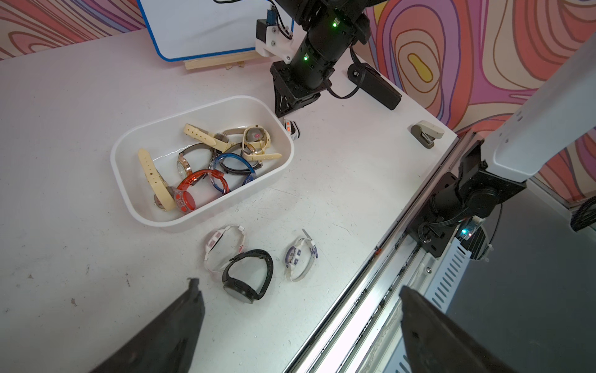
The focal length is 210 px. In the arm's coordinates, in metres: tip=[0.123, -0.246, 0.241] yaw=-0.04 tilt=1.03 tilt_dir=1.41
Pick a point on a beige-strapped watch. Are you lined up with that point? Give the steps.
Beige-strapped watch: pixel (158, 184)
Where the gripper would land if lowered vertically: (264, 313)
Gap right in the image ≈ -0.163 m
Gap up in the image ≈ 0.145 m
Image right, in the arm's axes = (cos(yaw), sin(yaw)) = (cos(-0.04), sin(-0.04)) = (0.999, -0.040)
Image up, in the arm's axes = (-sin(yaw), cos(yaw)) = (0.040, 0.999)
Move = gap right × image right + gap up × image up = -0.163 × (0.999, -0.040) + 0.145 × (0.040, 0.999) = (-0.157, 0.151) m
Target = tip + move = (0.123, -0.246) + (-0.157, 0.151) = (-0.034, -0.095) m
Length of the move = √((-0.157)² + 0.151²) = 0.218 m
Lined up (within 0.02 m)? 0.218 ≥ 0.02, so no
